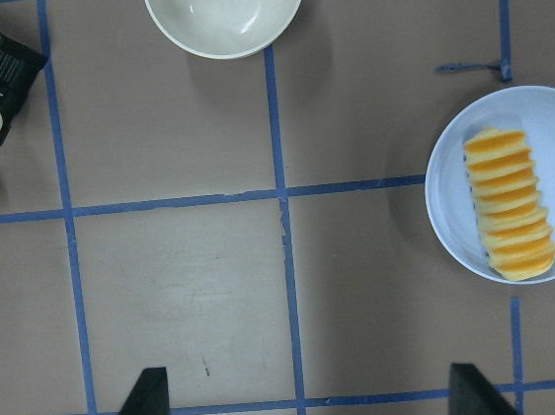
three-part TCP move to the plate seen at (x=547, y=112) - right: 26.9 cm; up: 12.2 cm; forward: 32.5 cm
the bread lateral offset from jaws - right: 22.1 cm
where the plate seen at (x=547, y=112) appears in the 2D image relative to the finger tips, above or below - above
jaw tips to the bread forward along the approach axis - 28.6 cm
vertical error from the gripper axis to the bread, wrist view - up: 0.9 cm
